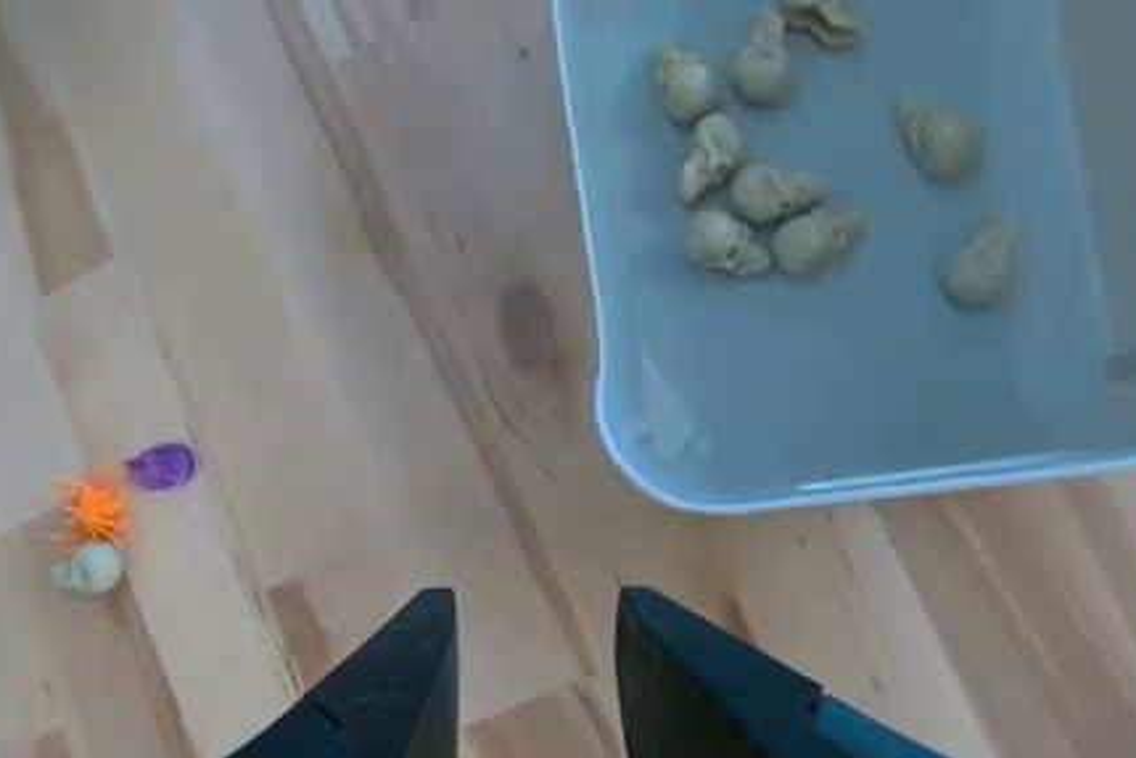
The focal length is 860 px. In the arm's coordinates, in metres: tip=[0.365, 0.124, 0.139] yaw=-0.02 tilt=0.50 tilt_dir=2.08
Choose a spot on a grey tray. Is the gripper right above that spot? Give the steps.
Grey tray: pixel (667, 434)
Spot straight below the gripper: (641, 577)
Error right in the picture: about 0.007 m
Error up in the picture: about 0.041 m
Picture right, in the arm's axes = (cos(yaw), sin(yaw)) = (cos(-0.02), sin(-0.02)) = (1.000, -0.020)
Picture up, in the arm's axes = (-sin(yaw), cos(yaw)) = (0.020, 1.000)
Move = error right * picture right + error up * picture up = 0.007 * (1.000, -0.020) + 0.041 * (0.020, 1.000) = (0.008, 0.041) m
Goal = tip + move = (0.365, 0.124) + (0.008, 0.041) = (0.373, 0.165) m
Distance to move = sqrt(0.008^2 + 0.041^2) = 0.042 m
Lined up (within 0.02 m)? 0.042 >= 0.02, so no
